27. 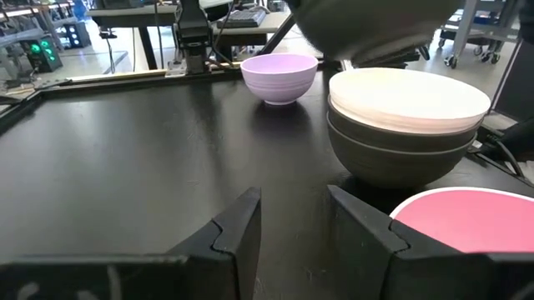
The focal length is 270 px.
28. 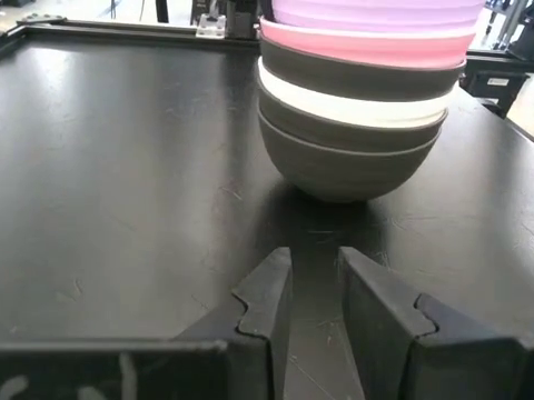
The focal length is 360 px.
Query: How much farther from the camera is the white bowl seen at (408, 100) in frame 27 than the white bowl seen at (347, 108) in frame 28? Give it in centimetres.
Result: 8.2 cm
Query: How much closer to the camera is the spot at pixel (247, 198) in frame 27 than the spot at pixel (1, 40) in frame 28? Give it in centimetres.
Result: 48.8 cm
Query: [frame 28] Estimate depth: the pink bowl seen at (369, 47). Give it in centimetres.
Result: 20.0 cm
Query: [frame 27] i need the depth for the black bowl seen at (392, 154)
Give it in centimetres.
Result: 24.0 cm
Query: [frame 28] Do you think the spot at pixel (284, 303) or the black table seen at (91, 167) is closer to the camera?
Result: The spot at pixel (284, 303)
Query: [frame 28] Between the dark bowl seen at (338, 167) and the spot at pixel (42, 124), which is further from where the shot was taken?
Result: The spot at pixel (42, 124)
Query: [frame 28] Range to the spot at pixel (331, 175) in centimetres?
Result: 25.2 cm
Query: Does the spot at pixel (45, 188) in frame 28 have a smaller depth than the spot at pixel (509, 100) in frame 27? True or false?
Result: True
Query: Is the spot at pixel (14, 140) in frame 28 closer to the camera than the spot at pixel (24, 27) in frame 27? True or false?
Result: True
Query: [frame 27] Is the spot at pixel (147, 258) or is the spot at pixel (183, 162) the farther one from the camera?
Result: The spot at pixel (183, 162)
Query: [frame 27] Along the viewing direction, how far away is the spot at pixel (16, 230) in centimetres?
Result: 27.8 cm
